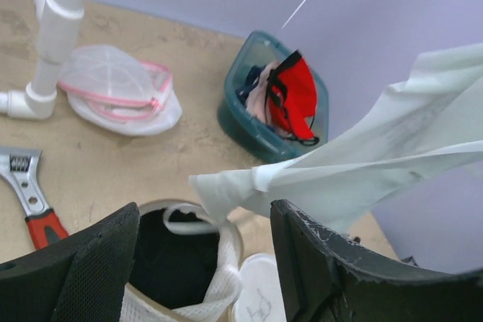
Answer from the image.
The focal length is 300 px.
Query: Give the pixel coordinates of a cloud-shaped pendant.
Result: There isn't a cloud-shaped pendant in this view.
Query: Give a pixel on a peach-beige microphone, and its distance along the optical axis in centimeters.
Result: I can't see the peach-beige microphone here.
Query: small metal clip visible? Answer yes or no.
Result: No.
Query: i need the depth for the bag at 232,265
Answer in centimeters.
Result: Approximately 35.4 cm.
